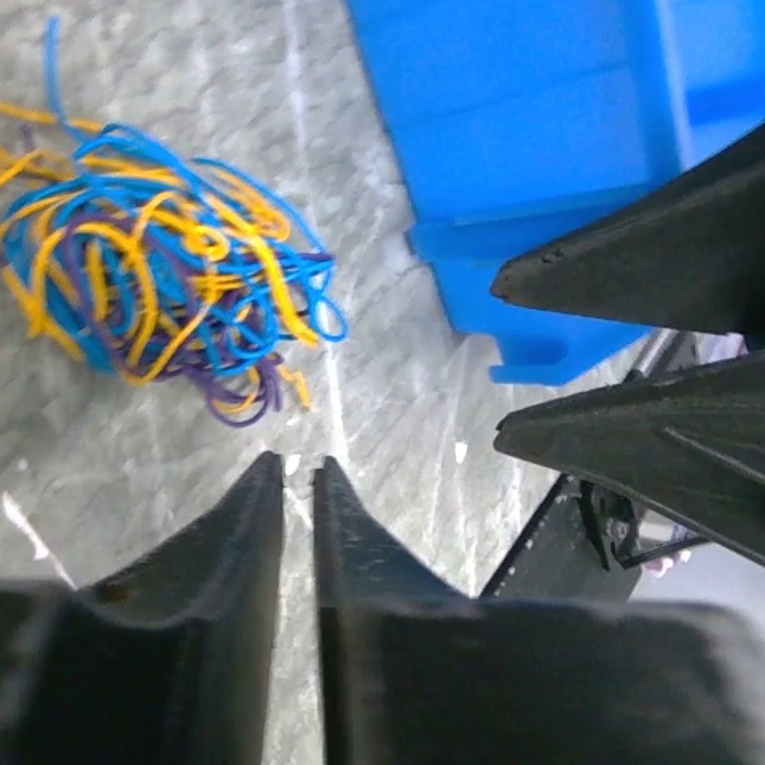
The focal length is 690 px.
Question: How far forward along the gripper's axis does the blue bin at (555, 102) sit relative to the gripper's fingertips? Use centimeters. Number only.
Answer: 13.3

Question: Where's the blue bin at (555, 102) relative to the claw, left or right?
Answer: right

